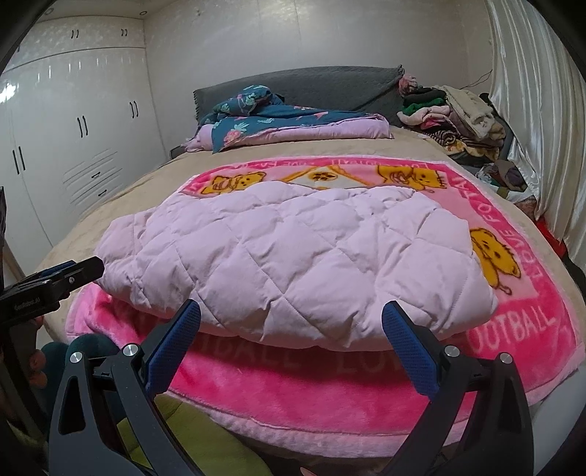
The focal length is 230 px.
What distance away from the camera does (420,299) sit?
16.4 cm

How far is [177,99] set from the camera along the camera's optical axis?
80.77 inches

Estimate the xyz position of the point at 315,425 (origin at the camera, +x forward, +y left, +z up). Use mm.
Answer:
(171, -24, -189)

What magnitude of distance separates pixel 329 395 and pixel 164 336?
7.69 inches

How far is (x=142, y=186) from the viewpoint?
3.380ft

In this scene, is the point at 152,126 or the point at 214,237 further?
the point at 152,126

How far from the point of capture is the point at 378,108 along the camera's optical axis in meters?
1.691

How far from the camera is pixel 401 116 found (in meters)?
1.594

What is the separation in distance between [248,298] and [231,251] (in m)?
0.058

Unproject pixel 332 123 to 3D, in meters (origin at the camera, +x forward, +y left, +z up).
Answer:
(1.290, -0.257, 0.753)

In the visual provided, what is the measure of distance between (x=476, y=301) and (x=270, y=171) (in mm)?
730

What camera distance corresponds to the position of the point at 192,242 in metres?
0.250

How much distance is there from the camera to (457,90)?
1.150m

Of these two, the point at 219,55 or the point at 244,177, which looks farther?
the point at 219,55

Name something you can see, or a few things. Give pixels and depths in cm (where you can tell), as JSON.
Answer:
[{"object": "dark grey headboard", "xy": [330, 84], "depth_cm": 168.9}, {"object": "white wardrobe", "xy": [73, 128]}]

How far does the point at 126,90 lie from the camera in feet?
5.211

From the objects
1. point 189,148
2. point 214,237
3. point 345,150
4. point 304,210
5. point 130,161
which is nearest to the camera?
point 214,237

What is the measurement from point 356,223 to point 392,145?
3.301 ft
